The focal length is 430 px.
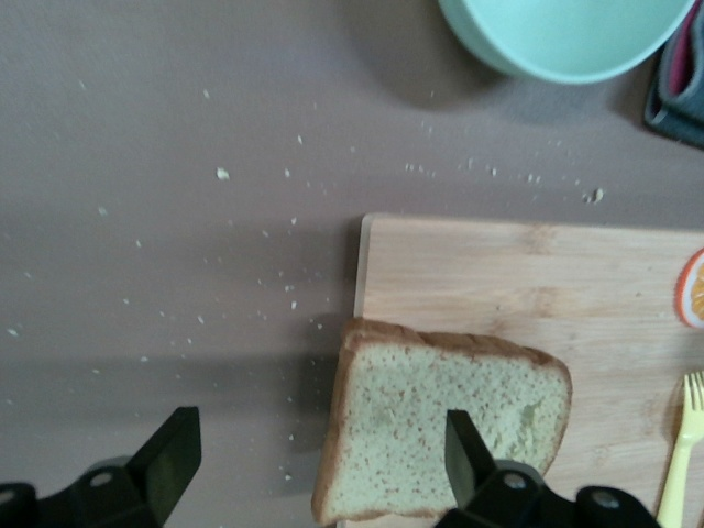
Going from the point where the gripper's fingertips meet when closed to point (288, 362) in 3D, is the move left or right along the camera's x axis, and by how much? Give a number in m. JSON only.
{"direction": "left", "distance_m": 0.026}

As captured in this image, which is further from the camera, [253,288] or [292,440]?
[292,440]

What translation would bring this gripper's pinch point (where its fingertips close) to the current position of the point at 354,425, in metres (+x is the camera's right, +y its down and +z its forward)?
(0.011, 0.021, 0.053)

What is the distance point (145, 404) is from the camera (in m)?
0.221

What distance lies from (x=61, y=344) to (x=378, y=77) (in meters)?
0.202

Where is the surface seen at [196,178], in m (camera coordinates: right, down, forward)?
(-0.074, -0.041, 0.200)

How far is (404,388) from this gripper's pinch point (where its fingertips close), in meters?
0.065

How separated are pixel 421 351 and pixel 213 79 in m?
0.162

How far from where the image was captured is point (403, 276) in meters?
0.222

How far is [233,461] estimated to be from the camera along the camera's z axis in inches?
9.51

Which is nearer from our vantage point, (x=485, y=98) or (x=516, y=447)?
(x=485, y=98)

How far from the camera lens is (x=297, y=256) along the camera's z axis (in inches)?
8.67

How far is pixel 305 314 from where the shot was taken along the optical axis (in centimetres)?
22.9

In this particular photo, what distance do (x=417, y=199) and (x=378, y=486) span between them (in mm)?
157

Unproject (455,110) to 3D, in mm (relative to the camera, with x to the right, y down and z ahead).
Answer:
(52, -80, 219)

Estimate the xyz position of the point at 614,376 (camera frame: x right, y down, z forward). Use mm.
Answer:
(168, 72, 273)

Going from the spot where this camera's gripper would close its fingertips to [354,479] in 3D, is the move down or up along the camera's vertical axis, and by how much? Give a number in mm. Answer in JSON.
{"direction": "down", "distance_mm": 53}

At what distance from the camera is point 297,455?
0.824ft

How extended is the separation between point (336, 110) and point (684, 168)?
0.726 ft

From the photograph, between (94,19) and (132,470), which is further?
(94,19)

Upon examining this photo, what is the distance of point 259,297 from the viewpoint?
221 millimetres

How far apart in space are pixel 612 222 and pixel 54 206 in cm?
30.1

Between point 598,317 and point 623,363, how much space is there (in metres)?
0.042

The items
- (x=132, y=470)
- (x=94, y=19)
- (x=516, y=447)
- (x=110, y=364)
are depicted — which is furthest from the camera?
(x=516, y=447)

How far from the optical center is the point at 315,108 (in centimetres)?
20.4

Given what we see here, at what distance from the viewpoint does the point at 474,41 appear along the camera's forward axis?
0.172 metres

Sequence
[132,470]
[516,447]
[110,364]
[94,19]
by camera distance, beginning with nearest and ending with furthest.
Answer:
[132,470]
[94,19]
[110,364]
[516,447]
